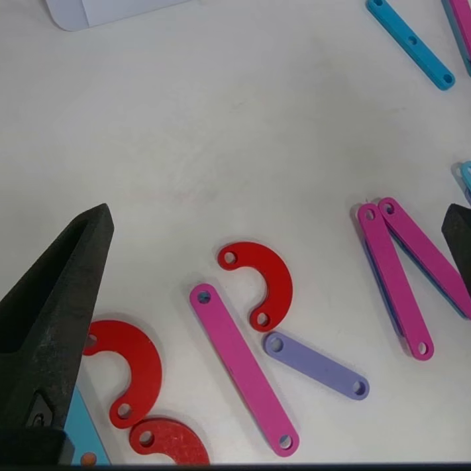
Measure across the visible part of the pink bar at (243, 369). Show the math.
Actual span ≈ 13.0 cm
Endpoints: (197, 286), (291, 454)
Span in pixels = sqrt((291 - 197)^2 + (454 - 286)^2) = 193 px
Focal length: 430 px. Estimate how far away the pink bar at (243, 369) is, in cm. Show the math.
Depth = focal length * actual span / span in pixels = 430 * 13.0 / 193 = 29.0 cm
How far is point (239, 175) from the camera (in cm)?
33.9
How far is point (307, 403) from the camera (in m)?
0.306
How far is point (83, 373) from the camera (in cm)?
27.5
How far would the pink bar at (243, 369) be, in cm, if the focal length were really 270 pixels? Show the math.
Depth = focal length * actual span / span in pixels = 270 * 13.0 / 193 = 18.2 cm
